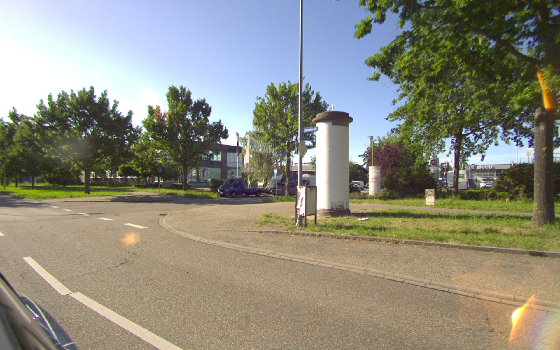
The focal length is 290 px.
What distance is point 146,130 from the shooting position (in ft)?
101

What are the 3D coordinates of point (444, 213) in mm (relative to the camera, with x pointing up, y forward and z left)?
(-1544, 11712, -6780)

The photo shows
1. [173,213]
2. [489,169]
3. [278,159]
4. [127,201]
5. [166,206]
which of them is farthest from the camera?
[489,169]

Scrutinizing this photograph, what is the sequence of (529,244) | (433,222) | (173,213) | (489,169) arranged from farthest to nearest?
(489,169)
(173,213)
(433,222)
(529,244)

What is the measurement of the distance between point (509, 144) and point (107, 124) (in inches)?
1183

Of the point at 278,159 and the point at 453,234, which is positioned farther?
the point at 278,159

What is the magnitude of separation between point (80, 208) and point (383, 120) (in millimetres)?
21040

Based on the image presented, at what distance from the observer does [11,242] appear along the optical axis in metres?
7.49

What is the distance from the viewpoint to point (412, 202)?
17.3 m

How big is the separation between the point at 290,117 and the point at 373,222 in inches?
491

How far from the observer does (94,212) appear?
1616 cm

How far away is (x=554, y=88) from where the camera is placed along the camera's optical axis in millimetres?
6807

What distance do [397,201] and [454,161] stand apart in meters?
4.20

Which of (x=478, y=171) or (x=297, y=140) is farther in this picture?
(x=478, y=171)

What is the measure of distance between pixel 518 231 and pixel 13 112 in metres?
68.7

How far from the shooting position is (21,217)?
13.3m

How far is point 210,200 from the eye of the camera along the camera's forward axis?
28573 mm

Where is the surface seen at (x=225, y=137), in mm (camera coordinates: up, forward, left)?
(4159, 34383, 5991)

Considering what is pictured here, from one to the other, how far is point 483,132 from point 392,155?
16210mm

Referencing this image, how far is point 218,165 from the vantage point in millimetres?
60583

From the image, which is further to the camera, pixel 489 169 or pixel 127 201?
pixel 489 169

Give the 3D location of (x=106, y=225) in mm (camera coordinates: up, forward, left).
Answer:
(-1863, 10818, 6283)

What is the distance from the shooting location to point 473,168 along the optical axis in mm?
65321
